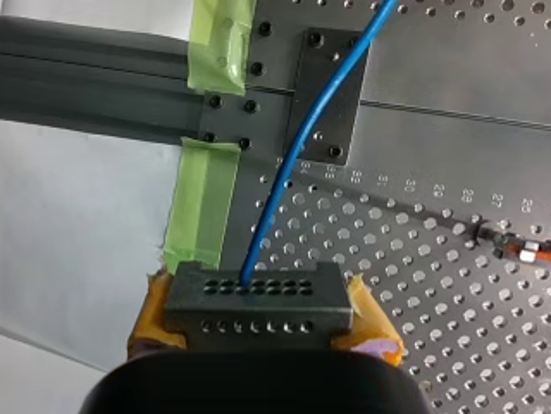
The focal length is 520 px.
Who's farther from the camera here, the orange-tipped clip at (x=541, y=252) or the point at (x=181, y=228)?
=> the point at (x=181, y=228)
In this picture, how far from the camera is the point at (x=14, y=256)?
=> 46.9cm
Tell me the distance from the viewpoint to the small bolted plate at (x=341, y=118).
=> 39.8cm
